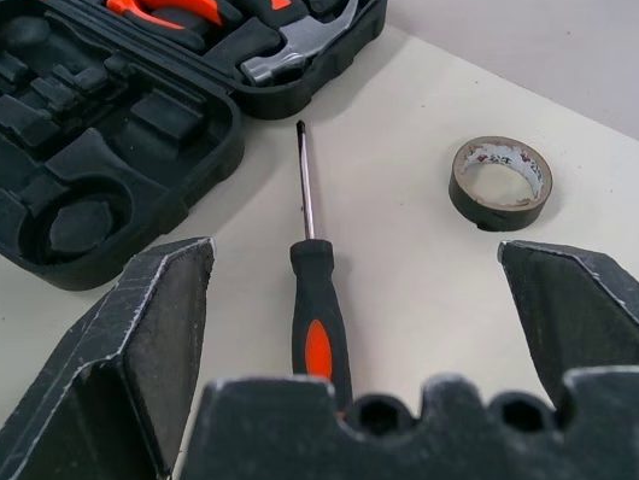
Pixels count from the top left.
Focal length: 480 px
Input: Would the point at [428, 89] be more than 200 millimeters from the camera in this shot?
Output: yes
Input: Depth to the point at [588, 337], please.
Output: 72 millimeters
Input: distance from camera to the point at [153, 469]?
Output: 68 millimeters
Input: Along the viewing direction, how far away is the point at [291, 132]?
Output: 300 millimeters
